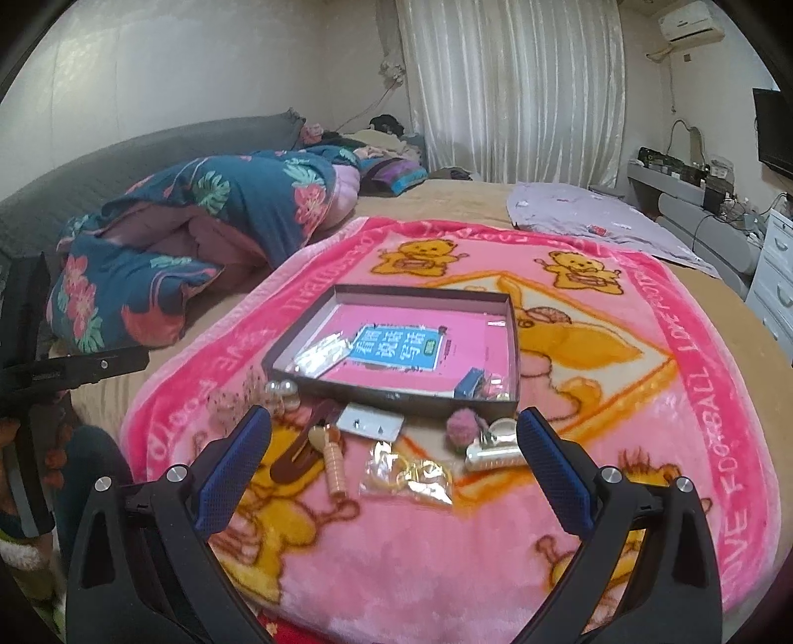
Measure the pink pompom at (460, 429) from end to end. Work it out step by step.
True size ≈ 3.7 cm
Edges: (449, 442), (476, 413)
Apparent size = √((476 - 449)² + (442 - 413)²) = 40 px
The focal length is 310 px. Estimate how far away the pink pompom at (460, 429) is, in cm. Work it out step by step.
Depth = focal length × true size / apparent size = 310 × 3.7 / 40 = 28.7 cm
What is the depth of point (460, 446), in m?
0.26
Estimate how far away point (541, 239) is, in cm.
70.3
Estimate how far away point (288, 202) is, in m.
0.63
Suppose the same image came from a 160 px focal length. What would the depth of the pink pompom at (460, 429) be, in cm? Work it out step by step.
Depth = focal length × true size / apparent size = 160 × 3.7 / 40 = 14.8 cm
